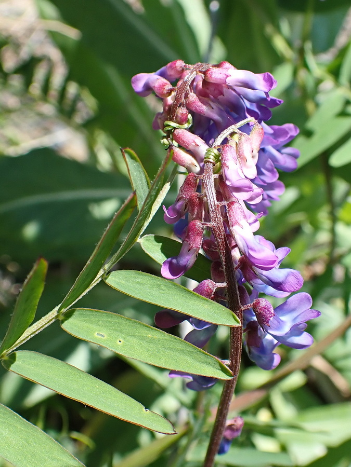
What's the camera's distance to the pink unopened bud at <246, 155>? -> around 10.6 cm
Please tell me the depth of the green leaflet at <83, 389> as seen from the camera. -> around 10.2 cm
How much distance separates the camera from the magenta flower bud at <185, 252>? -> around 10.4 cm
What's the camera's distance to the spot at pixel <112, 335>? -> around 10.3 cm
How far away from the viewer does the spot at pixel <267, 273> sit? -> around 10.2 cm
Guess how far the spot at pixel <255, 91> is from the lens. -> around 11.2 cm
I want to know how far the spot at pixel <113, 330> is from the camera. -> around 10.3 cm
